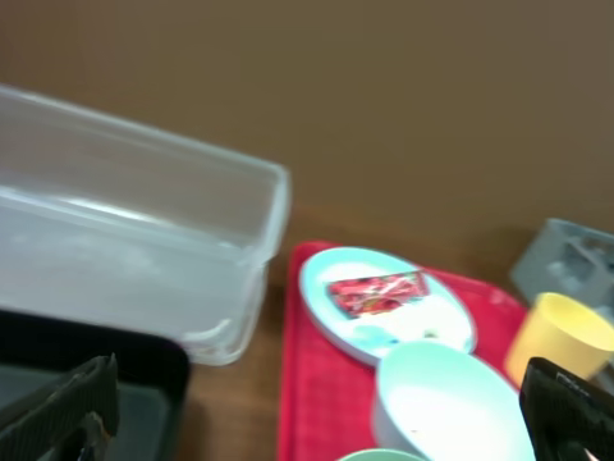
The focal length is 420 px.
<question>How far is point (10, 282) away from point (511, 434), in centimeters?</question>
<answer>38.5 centimeters or so.</answer>
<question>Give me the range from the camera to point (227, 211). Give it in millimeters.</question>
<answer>449 millimeters from the camera.</answer>
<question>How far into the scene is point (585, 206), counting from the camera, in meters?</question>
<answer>Estimated at 0.620 meters.</answer>
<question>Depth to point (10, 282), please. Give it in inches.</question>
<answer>Maybe 12.2 inches.</answer>
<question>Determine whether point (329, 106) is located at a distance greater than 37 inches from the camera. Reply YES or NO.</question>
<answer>NO</answer>
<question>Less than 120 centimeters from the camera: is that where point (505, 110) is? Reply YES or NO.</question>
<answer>YES</answer>
